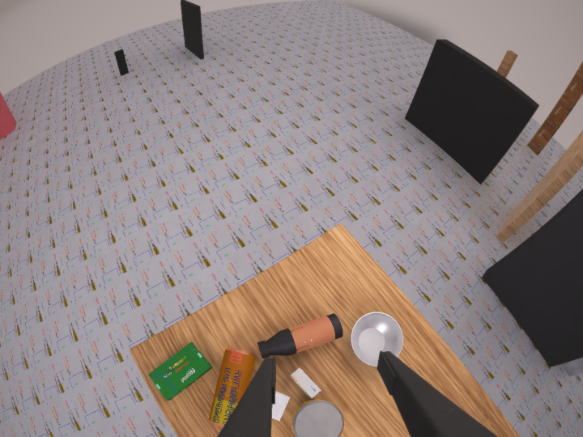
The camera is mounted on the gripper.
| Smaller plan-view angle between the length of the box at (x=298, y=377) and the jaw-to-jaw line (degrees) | 50 |
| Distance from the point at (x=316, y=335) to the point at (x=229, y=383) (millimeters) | 163 |
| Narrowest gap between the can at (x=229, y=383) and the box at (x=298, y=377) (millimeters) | 61 |
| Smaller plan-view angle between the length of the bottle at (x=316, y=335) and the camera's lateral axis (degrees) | 19 |
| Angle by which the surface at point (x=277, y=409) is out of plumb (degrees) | 90 |
